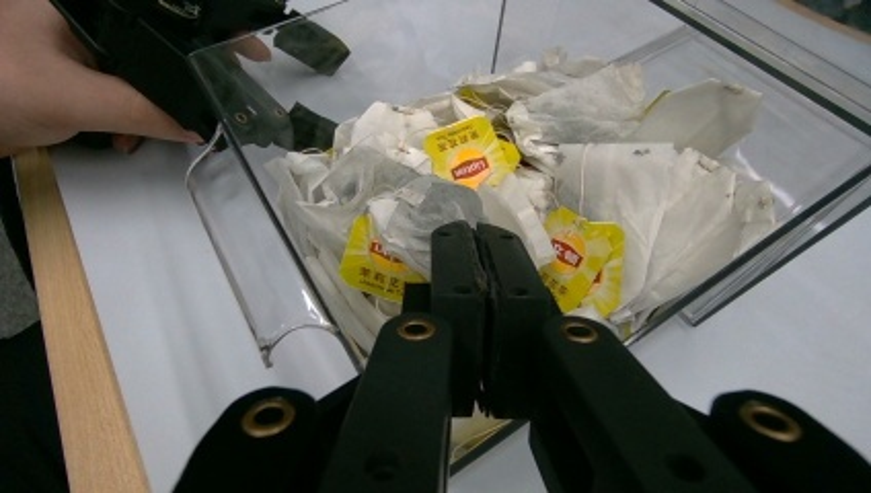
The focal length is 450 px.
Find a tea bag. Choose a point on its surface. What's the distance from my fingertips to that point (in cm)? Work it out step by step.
Where the fingertips would meet: pixel (470, 272), depth ≈ 11.2 cm
Tea bag: pixel (699, 118), depth ≈ 15.4 cm
Ahead = object depth - fingertip depth = 15.4 - 11.2 = 4.2 cm
Right of the fingertips ≈ 8.3 cm
Down from the fingertips ≈ -5.1 cm
Straight-line distance = √(ahead² + right² + down²) = √(4.2² + 8.3² + (-5.1)²) = 10.6 cm
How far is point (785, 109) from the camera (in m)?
0.281
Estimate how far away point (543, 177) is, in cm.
17.7
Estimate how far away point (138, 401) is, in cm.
18.1
